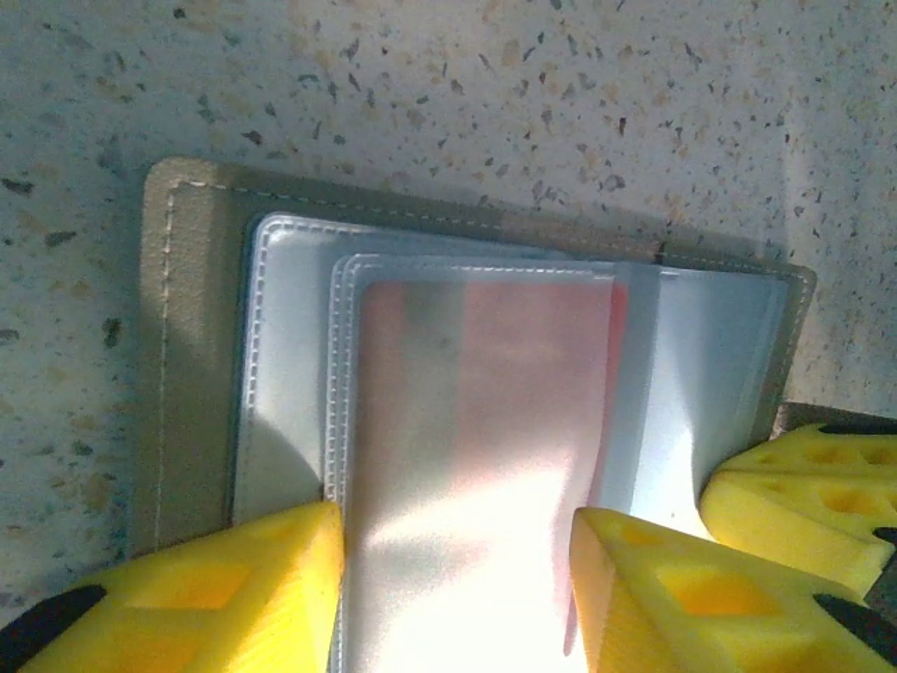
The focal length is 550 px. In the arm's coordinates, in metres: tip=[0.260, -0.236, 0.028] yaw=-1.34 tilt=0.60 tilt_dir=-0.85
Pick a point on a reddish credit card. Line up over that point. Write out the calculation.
Reddish credit card: at (489, 377)
Spot straight below the gripper: (431, 513)
Gap right in the image ≈ 0.012 m
Gap up in the image ≈ 0.025 m
Image right, in the arm's axes = (cos(yaw), sin(yaw)) = (cos(-1.34), sin(-1.34)) = (0.229, -0.973)
Image up, in the arm's axes = (-sin(yaw), cos(yaw)) = (0.973, 0.229)
Move = gap right × image right + gap up × image up = 0.012 × (0.229, -0.973) + 0.025 × (0.973, 0.229) = (0.027, -0.006) m
New position = tip + move = (0.260, -0.236) + (0.027, -0.006) = (0.287, -0.242) m
Length of the move = √(0.027² + (-0.006)²) = 0.028 m
Lined up before the move (within 0.02 m)? 0.028 ≥ 0.02, so no
